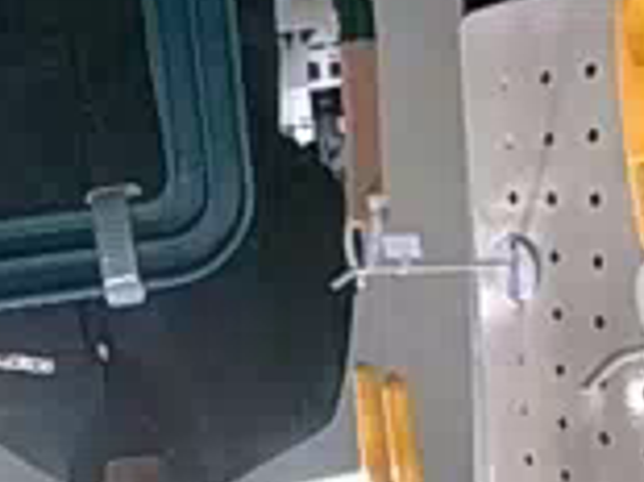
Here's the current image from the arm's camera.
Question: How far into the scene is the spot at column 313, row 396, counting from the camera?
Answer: 107.6 cm

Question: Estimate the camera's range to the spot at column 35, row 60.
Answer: 95.8 cm

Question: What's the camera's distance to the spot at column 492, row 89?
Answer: 51.0 cm

